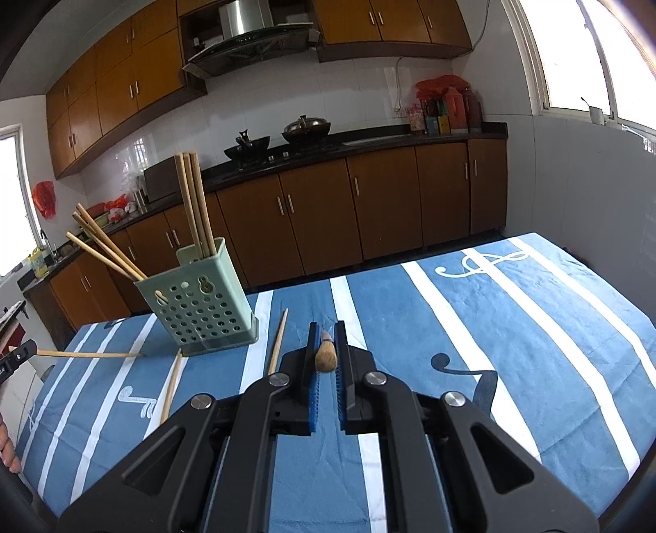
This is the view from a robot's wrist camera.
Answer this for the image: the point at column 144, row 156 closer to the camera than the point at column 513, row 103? nope
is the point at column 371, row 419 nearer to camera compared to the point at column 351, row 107 yep
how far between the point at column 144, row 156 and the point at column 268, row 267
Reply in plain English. The estimated distance from the point at column 268, row 267 to the point at column 144, row 156 is 1.51 m.
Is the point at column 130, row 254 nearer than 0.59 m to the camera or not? nope
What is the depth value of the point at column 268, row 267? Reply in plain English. The z-distance from the camera to the point at column 268, row 267 is 1.56 m.
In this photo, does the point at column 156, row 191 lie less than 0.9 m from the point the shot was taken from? nope
